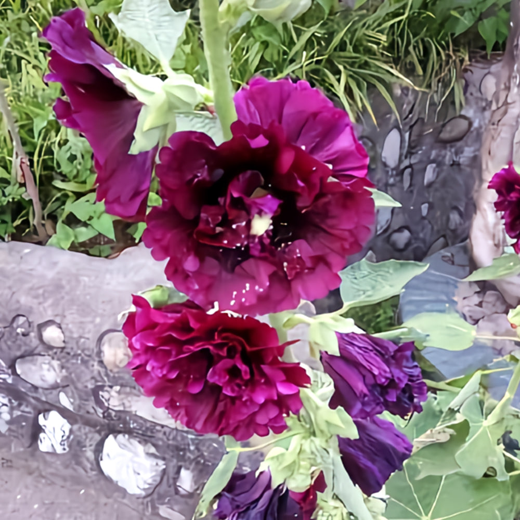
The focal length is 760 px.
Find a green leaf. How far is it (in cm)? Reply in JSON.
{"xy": [376, 280], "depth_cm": 36.8}
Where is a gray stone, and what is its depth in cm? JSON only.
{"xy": [131, 464], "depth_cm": 41.9}
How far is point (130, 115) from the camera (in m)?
0.266
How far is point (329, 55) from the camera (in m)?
0.353
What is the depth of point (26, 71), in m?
0.356
